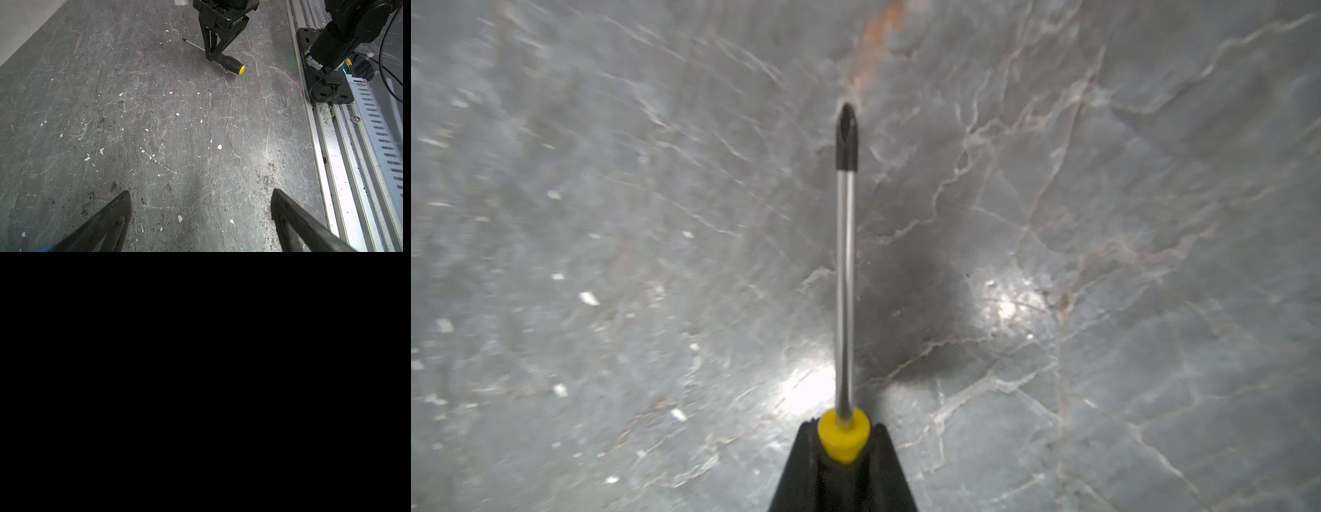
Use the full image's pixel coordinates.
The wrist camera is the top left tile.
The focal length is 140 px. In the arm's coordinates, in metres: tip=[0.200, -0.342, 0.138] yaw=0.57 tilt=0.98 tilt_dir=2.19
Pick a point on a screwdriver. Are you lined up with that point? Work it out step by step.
Screwdriver: pixel (230, 63)
Spot straight below the gripper: (206, 203)
Error right in the picture ≈ 0.056 m
Error up in the picture ≈ 0.223 m
Picture right, in the arm's axes = (cos(yaw), sin(yaw)) = (cos(0.57), sin(0.57)) = (0.842, 0.540)
Picture up, in the arm's axes = (-sin(yaw), cos(yaw)) = (-0.540, 0.842)
Move = error right · picture right + error up · picture up = 0.056 · (0.842, 0.540) + 0.223 · (-0.540, 0.842) = (-0.073, 0.218) m
Target = tip + move = (0.200, -0.342) + (-0.073, 0.218) = (0.127, -0.124) m
Distance to move = √((-0.073)² + 0.218²) = 0.230 m
Lined up (within 0.02 m)? 0.230 ≥ 0.02, so no
